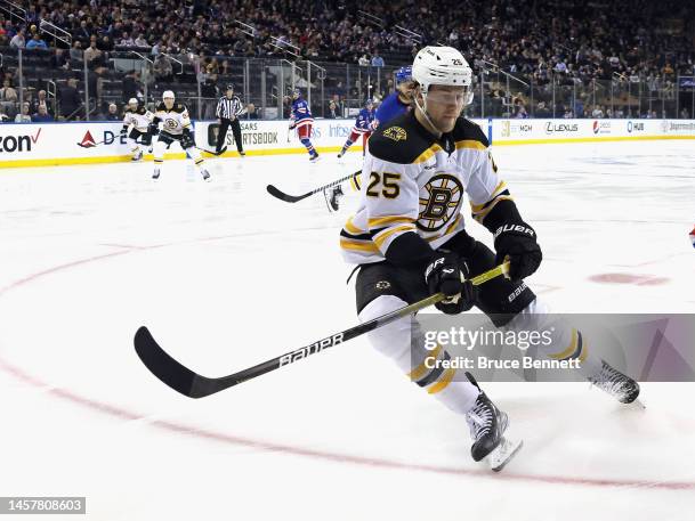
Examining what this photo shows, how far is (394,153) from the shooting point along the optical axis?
8.26ft

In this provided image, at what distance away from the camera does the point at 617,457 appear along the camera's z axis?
101 inches

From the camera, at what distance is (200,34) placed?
63.6 feet

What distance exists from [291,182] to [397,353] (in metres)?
9.08

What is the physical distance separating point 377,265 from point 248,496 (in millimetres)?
758

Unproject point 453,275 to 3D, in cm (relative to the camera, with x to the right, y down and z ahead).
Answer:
(27, 4, 238)

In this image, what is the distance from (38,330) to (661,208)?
6.26 m

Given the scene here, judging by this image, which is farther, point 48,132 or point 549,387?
point 48,132

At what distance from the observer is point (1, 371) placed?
3.40 meters

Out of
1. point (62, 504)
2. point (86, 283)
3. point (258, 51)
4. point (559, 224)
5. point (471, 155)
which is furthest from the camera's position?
point (258, 51)

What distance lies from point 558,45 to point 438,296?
29042mm

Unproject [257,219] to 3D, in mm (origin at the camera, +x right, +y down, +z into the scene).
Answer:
(-751, -342, 7875)

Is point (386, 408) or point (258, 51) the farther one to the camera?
point (258, 51)

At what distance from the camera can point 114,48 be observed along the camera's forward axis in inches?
660

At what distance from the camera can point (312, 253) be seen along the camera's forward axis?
20.2ft

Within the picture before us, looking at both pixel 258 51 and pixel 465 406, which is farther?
pixel 258 51

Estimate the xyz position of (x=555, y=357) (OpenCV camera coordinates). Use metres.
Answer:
(0.62, 0.29, 2.82)

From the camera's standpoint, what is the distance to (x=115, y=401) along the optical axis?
306 cm

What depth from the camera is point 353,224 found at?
2.79m

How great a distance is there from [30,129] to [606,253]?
9.99m

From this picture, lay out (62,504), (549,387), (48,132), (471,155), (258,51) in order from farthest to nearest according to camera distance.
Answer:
(258,51) → (48,132) → (549,387) → (471,155) → (62,504)

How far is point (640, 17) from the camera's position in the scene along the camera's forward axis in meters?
33.9

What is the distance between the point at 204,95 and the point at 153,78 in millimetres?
1187
